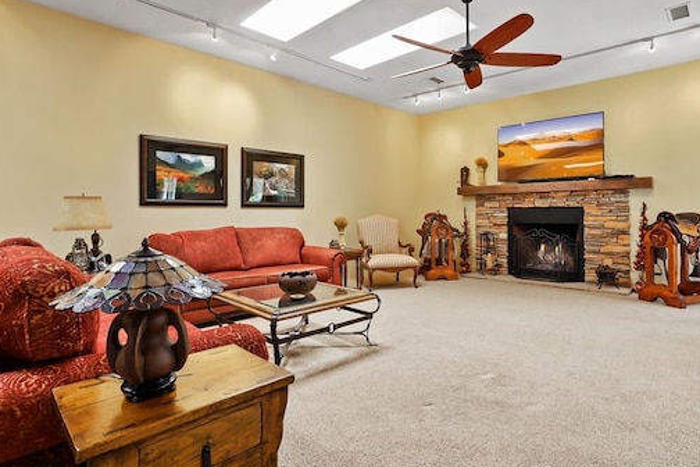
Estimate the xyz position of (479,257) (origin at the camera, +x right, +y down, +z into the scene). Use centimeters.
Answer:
(231, 42, 692)

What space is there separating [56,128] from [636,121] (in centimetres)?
692

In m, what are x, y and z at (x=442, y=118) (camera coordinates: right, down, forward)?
(1.77, -2.19, 7.39)

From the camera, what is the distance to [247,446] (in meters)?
1.28

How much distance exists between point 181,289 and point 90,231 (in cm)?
385

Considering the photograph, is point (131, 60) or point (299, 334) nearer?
point (299, 334)

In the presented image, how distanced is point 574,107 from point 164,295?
6399 millimetres

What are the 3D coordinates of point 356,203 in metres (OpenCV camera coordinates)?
(0.13, -0.51, 6.71)

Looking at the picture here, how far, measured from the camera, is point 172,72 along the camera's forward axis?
470 cm

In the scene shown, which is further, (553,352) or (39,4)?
(39,4)

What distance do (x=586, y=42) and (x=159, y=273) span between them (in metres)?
5.06

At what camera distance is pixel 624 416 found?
212 centimetres

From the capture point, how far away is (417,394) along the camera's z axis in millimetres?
2480

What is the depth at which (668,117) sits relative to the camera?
4.93 m

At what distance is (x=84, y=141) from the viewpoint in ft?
13.7

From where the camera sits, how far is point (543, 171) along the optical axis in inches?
240

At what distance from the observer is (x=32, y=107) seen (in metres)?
3.90

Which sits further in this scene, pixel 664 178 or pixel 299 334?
pixel 664 178

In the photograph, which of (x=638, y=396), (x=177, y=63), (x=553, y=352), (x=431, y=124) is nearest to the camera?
(x=638, y=396)

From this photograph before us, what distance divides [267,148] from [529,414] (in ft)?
14.9

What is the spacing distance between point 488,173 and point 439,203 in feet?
3.60

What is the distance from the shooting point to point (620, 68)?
16.6ft

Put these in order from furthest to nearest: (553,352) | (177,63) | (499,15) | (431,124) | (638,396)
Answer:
(431,124) > (177,63) > (499,15) > (553,352) > (638,396)
